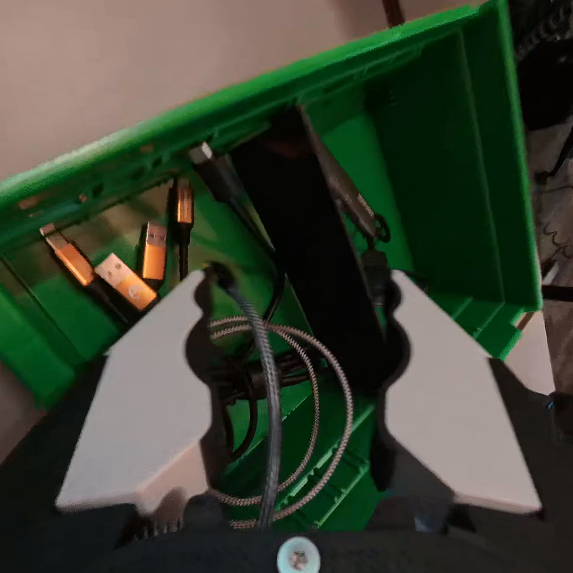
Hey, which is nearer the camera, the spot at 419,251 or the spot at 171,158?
spot at 171,158
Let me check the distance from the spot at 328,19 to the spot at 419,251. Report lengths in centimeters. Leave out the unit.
19.2
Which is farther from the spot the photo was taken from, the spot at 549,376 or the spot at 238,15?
spot at 549,376
